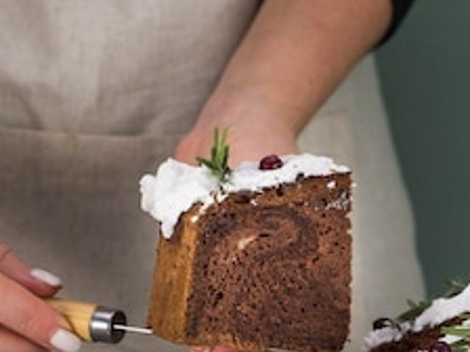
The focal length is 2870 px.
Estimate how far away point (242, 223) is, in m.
1.60
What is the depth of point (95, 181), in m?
1.87
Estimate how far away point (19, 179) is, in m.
1.86
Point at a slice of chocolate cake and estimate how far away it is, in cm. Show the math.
Location: (252, 254)
Edge pixels: (143, 206), (349, 277)
Size in pixels = sqrt((349 - 143)**2 + (277 - 206)**2) = 218 px
Actual size ~ 12.2 cm
Distance = focal length * actual size / size in pixels = 2870 * 12.2 / 218 = 160.6 cm
